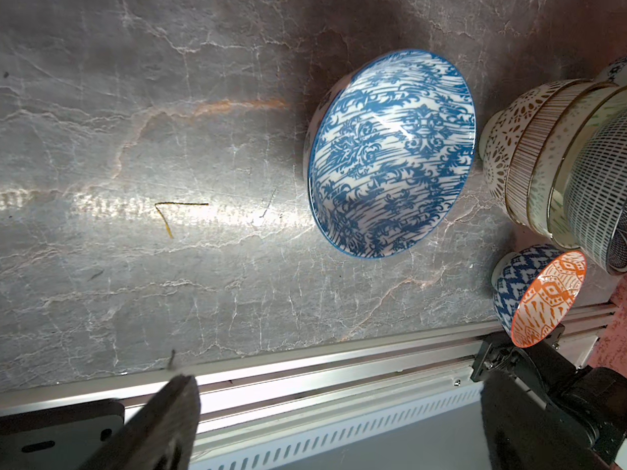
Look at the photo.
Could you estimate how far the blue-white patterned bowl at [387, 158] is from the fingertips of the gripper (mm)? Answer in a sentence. The gap is 175 mm.
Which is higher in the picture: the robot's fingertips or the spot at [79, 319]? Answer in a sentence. The spot at [79, 319] is higher in the picture.
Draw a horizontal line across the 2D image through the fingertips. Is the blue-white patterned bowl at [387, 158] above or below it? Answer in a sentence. In the 2D image, the blue-white patterned bowl at [387, 158] is above the fingertips.
